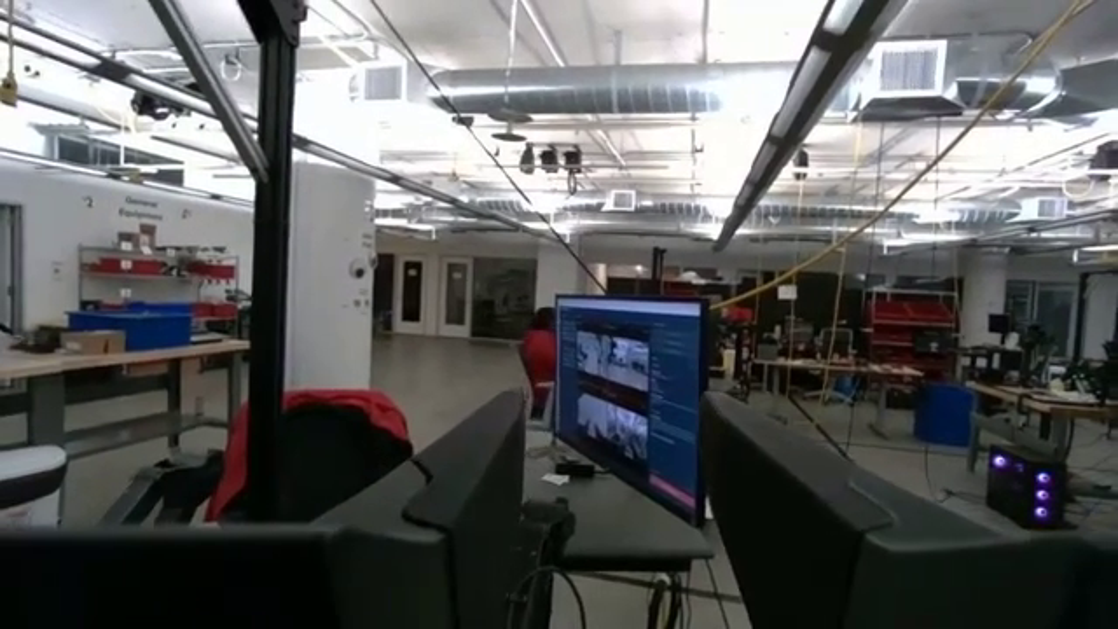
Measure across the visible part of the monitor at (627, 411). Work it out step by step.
Physical size ≈ 41.5 cm
Edges: (627, 482), (629, 297)
Apparent size = √((629 - 627)² + (482 - 297)²) = 185 px
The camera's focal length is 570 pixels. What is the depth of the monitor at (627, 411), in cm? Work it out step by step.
Depth = focal length · physical size / apparent size = 570 · 41.5 / 185 = 127.9 cm
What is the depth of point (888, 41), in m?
3.236
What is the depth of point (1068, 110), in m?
3.441
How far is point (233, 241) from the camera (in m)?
6.328
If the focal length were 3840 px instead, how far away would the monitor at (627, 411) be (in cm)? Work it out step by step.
Depth = focal length · physical size / apparent size = 3840 · 41.5 / 185 = 861.4 cm
